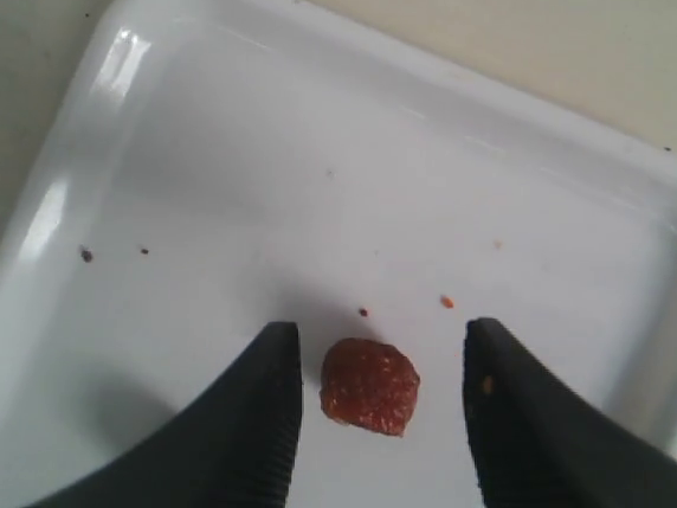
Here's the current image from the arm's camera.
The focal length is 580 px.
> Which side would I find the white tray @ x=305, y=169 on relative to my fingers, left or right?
To bring the tool in line with the white tray @ x=305, y=169, nudge it left.
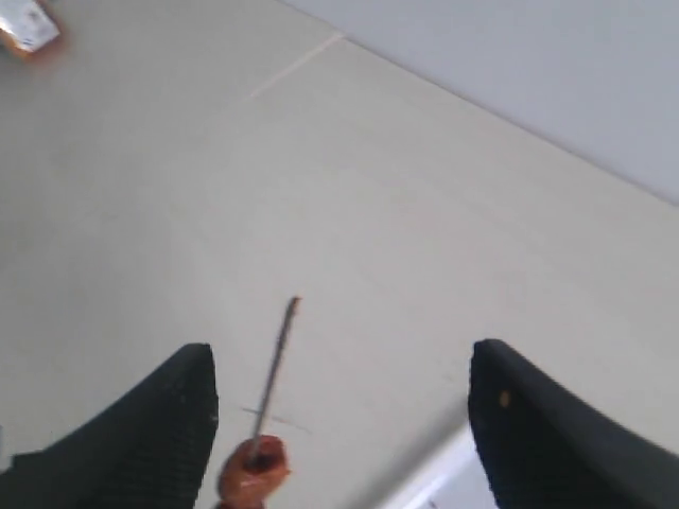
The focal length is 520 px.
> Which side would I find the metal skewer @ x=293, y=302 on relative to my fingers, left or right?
To bring the tool in line with the metal skewer @ x=293, y=302, nudge it left.
